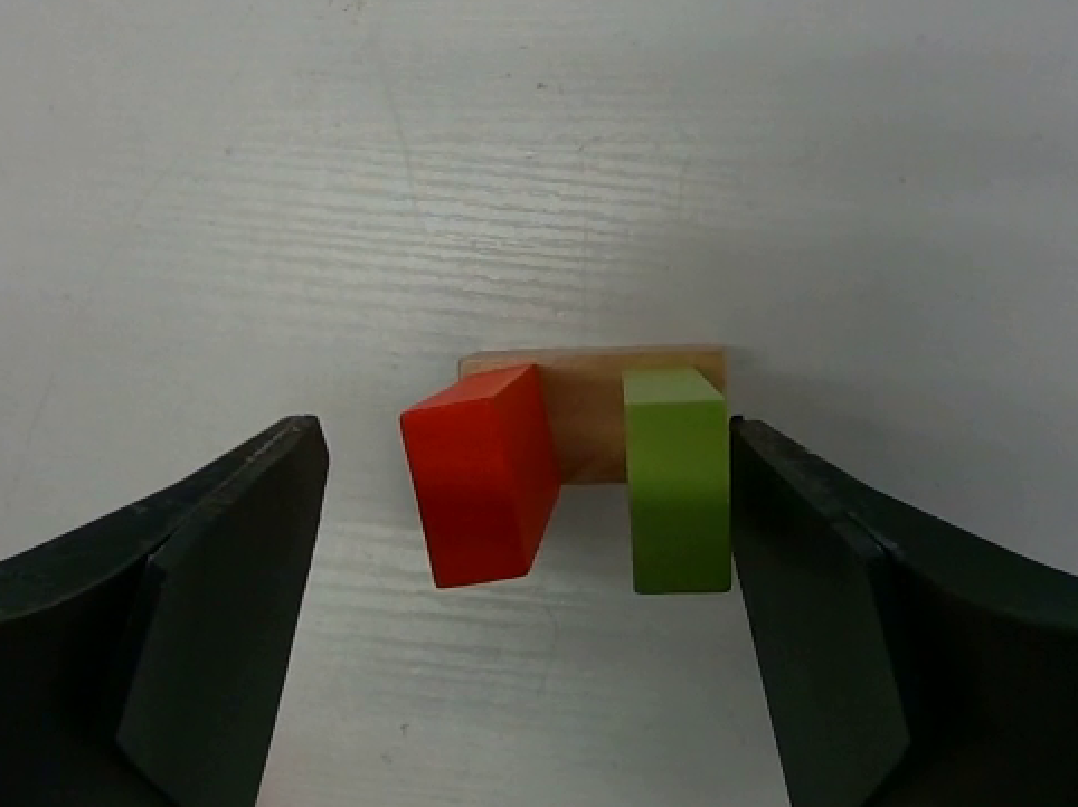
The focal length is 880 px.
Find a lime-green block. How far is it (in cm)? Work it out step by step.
Position in the image: (676, 421)
Endpoints: (629, 482), (727, 479)
Size in the image = sqrt((727 - 629)^2 + (482 - 479)^2) = 98 px
True size: about 1.2 cm
Depth = focal length * true size / size in the image = 880 * 1.2 / 98 = 10.8 cm
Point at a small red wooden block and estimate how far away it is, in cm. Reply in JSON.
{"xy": [477, 437], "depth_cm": 11.5}
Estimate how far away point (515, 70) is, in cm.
18.6
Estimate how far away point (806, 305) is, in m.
0.18
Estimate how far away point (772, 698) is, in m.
0.12
